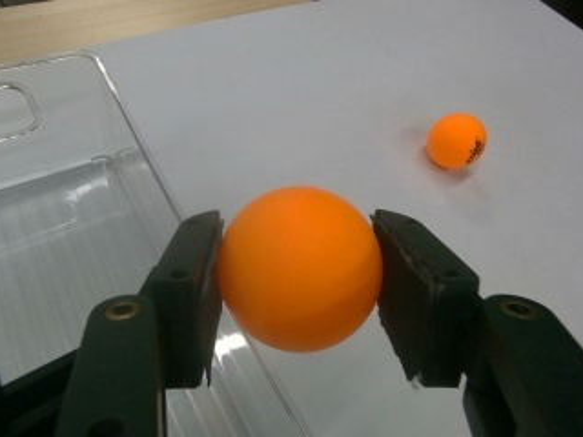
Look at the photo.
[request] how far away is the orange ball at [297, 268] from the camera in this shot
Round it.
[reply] approximately 3 inches
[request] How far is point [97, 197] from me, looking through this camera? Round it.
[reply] approximately 9 inches
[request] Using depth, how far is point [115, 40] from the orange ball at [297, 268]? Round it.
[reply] approximately 12 inches
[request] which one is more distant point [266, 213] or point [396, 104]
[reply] point [396, 104]
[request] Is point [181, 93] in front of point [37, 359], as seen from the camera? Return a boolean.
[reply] false
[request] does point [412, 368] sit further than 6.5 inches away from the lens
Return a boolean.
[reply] false
